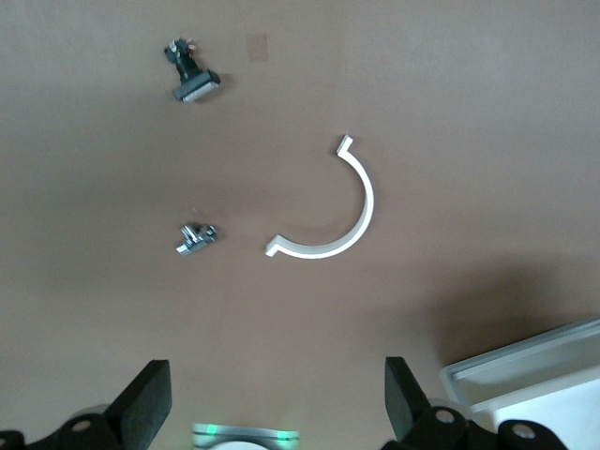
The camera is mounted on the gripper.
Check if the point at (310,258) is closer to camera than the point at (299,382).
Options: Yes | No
Yes
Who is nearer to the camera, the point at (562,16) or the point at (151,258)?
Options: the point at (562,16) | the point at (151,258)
the point at (562,16)
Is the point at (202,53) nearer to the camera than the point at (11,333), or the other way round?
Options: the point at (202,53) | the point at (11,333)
the point at (202,53)
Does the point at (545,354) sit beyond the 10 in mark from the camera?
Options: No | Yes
Yes
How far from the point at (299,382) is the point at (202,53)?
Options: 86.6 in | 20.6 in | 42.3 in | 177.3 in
20.6 in
